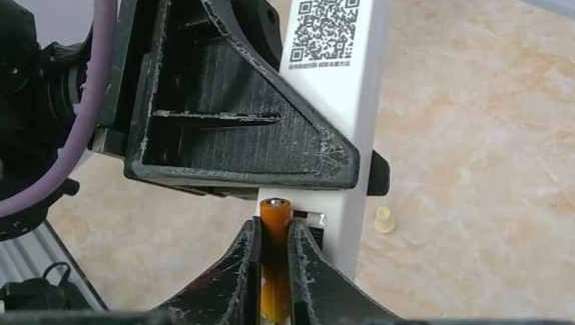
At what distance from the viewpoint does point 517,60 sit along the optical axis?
0.58 m

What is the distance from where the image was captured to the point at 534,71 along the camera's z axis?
566mm

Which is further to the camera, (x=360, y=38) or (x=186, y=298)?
(x=360, y=38)

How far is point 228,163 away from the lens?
156mm

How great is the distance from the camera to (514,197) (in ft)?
1.60

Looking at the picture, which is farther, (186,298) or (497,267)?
(497,267)

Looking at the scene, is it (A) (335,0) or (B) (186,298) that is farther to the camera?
(A) (335,0)

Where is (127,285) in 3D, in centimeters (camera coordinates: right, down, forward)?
(-20.3, 15.7, 54.7)

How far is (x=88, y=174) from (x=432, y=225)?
1.634ft

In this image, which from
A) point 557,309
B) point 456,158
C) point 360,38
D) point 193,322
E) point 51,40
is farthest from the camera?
point 51,40

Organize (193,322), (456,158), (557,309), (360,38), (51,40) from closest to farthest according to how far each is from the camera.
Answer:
(193,322) → (360,38) → (557,309) → (456,158) → (51,40)

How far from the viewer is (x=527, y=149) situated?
0.51m

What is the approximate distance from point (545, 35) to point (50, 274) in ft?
2.46

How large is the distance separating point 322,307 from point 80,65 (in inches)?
6.93

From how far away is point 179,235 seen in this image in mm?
566

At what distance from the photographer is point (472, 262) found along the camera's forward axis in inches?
18.21

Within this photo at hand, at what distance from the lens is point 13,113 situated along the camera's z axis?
20.4 centimetres

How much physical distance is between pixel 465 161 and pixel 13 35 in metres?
0.48

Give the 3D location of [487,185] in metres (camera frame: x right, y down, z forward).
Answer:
(0.233, 0.027, 0.502)

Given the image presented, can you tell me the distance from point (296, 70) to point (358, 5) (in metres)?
0.03

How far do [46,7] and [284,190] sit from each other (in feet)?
1.86

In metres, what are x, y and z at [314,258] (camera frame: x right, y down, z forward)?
(0.007, 0.024, 0.106)

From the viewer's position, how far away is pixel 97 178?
2.129 feet
